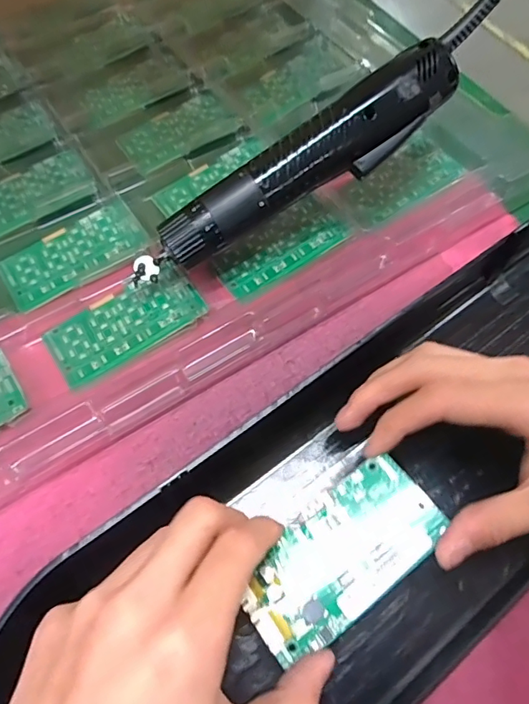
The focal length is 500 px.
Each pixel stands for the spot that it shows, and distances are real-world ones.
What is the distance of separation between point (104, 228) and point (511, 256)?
27.5cm

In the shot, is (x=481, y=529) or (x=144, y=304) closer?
(x=481, y=529)

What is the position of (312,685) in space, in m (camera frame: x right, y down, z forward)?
(0.018, 0.129, 0.193)

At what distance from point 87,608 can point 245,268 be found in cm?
21.9

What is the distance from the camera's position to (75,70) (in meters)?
0.427

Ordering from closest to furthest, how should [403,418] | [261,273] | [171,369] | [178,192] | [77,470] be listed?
[403,418] → [77,470] → [171,369] → [261,273] → [178,192]

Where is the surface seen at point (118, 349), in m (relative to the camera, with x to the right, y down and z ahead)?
(-0.088, -0.002, 0.301)

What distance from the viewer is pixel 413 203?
358 millimetres

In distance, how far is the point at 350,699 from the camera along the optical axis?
0.229 m

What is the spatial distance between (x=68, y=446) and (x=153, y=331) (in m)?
0.082

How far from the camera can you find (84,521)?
0.850 feet

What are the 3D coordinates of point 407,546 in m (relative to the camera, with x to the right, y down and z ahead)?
(0.064, 0.088, 0.224)

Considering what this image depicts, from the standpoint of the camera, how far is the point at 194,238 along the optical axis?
0.285 m

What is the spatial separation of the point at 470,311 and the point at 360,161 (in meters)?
0.118

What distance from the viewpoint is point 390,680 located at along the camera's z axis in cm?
23.5

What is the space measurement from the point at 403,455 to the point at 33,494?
199mm

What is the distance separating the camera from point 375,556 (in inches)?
8.84

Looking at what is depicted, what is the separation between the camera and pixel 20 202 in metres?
0.356

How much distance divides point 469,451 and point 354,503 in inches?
3.34

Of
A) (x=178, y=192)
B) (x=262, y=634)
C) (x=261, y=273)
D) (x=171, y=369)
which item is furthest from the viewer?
(x=178, y=192)

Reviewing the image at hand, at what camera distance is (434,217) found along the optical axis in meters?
0.353

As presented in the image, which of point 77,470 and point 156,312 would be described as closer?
point 77,470

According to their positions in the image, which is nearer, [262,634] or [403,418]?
[262,634]
